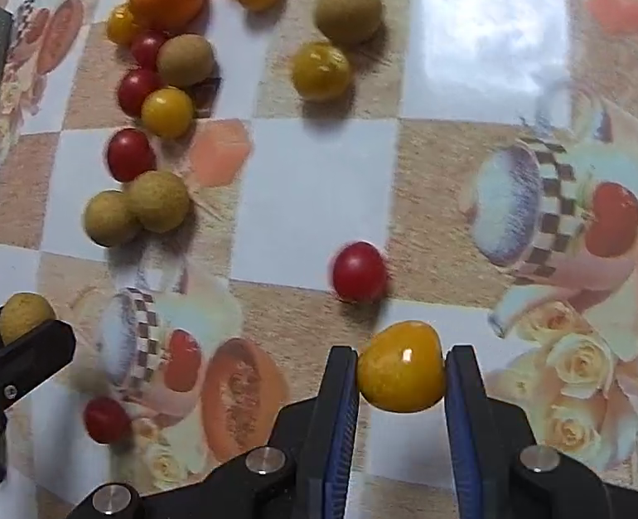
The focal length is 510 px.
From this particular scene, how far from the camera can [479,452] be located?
0.247ft

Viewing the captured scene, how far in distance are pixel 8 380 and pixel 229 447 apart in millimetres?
92

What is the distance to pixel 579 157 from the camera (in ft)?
0.52

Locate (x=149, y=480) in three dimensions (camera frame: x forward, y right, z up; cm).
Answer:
(21.2, -8.1, -10.1)

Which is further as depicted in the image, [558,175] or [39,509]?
[39,509]

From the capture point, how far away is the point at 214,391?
0.20 meters

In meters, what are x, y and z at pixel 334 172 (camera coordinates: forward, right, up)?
(0.191, 0.005, 0.033)

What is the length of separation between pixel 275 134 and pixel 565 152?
0.368 ft

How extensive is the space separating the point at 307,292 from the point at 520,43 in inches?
4.89

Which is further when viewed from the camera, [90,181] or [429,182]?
[90,181]

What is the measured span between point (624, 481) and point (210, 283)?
0.575 ft

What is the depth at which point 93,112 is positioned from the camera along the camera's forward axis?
0.802 feet

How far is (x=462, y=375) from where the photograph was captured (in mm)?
100

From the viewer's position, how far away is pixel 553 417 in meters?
0.15

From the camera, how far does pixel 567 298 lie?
6.15 inches

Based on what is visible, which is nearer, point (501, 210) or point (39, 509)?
point (501, 210)

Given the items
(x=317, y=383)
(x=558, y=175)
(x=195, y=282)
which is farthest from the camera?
(x=195, y=282)

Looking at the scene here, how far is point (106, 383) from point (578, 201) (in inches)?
8.56

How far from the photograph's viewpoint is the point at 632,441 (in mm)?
142

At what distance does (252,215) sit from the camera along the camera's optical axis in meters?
0.20

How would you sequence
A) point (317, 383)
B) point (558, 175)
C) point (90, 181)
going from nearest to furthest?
point (558, 175) → point (317, 383) → point (90, 181)

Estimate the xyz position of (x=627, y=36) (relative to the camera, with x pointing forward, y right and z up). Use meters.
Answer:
(0.153, 0.114, 0.084)

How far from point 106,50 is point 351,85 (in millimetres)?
150
